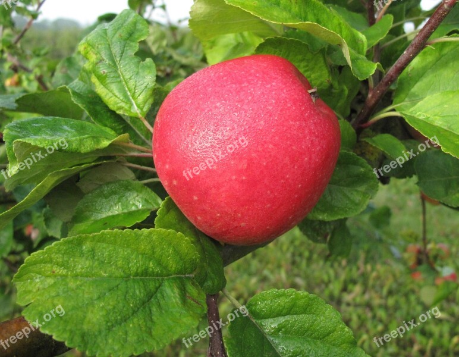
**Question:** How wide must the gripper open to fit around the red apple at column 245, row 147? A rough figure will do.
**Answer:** About 7 centimetres

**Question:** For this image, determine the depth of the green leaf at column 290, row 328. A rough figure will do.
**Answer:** About 26 centimetres

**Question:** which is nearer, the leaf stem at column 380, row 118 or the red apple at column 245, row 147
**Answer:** The red apple

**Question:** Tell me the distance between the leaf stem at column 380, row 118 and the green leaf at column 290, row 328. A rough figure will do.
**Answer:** About 10 centimetres

